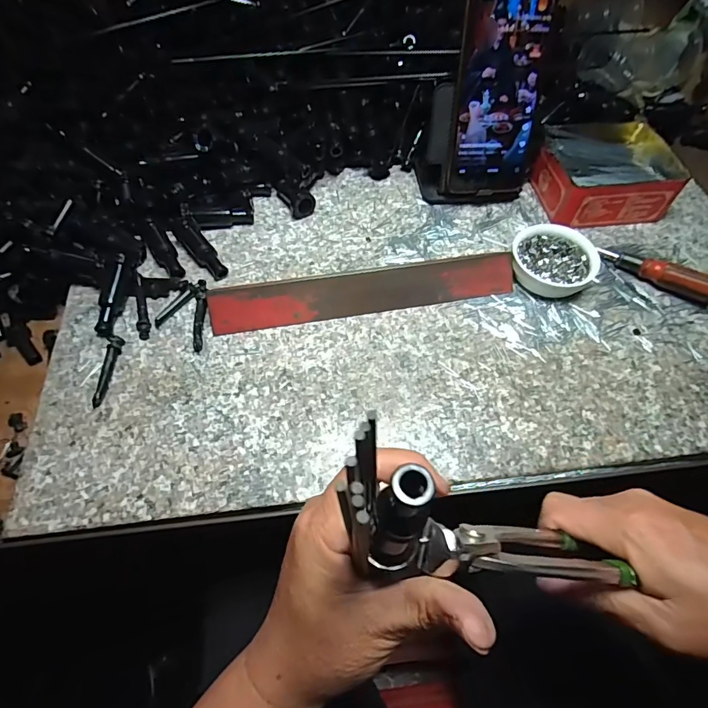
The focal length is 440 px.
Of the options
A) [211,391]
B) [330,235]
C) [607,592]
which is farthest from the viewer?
[330,235]

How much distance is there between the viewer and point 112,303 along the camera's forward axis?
36.2cm

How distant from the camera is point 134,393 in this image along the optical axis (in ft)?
1.10

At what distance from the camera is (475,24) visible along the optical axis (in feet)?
1.22

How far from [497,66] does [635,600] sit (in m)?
0.41

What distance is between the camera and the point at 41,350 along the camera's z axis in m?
0.38

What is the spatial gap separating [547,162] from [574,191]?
0.161 feet

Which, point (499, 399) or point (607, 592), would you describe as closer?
point (607, 592)

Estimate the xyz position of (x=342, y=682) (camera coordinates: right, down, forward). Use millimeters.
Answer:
(-5, 135, 182)

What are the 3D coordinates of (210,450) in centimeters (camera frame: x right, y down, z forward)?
(-10.1, 6.8, 31.3)

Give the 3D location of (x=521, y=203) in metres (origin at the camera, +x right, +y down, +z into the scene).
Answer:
(0.177, -0.159, 0.469)

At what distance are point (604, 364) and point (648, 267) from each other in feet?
0.37

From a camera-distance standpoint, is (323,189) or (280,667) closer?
(280,667)

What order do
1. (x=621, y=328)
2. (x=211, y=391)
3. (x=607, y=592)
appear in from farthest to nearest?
(x=621, y=328) → (x=211, y=391) → (x=607, y=592)

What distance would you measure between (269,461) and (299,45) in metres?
0.41

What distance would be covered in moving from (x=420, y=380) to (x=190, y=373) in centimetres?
17.9

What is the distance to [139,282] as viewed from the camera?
37.4 cm

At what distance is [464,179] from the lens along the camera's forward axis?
439 millimetres

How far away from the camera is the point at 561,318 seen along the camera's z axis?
38.2cm

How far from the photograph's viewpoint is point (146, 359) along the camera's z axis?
1.155 ft

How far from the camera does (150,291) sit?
377 mm

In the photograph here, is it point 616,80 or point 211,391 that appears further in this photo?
point 616,80

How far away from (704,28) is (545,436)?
585mm
